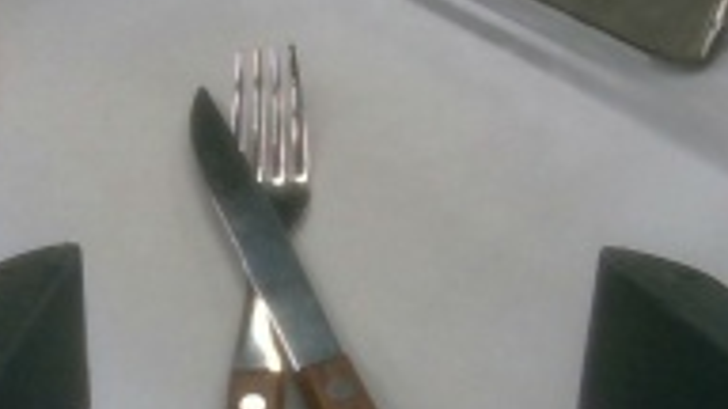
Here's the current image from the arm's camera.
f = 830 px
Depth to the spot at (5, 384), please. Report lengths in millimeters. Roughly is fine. It's 71 millimetres away.
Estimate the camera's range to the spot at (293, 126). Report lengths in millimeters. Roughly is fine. I'd estimate 253 millimetres.
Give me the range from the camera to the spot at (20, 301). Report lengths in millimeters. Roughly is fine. Close to 82 millimetres.
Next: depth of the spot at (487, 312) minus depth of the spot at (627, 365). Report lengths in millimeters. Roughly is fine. 118 millimetres farther.
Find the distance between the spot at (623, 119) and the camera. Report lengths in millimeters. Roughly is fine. Roughly 255 millimetres.
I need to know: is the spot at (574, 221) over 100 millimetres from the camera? Yes
